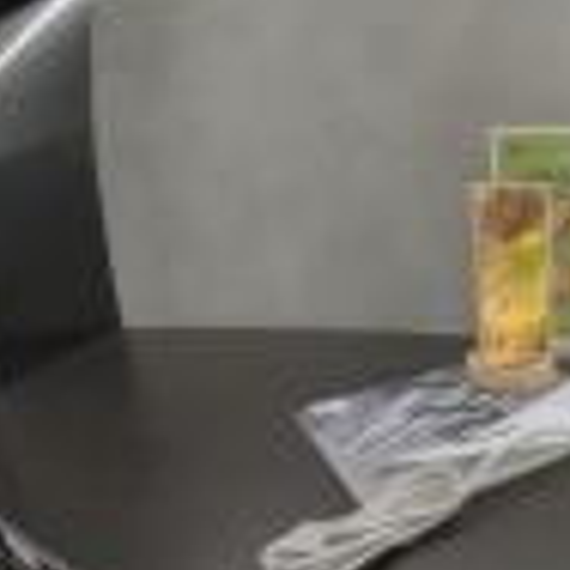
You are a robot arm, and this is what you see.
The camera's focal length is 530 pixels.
In the actual world, the dark worktop at (160, 512) is how far from the grey wall at (312, 130)? -> 632 mm
Let me know whether the spot at pixel (512, 324) is farther from the camera than 260 mm. Yes or no? -> yes
How far off is the dark worktop at (160, 512) from whoever took this picture? -> 440 mm
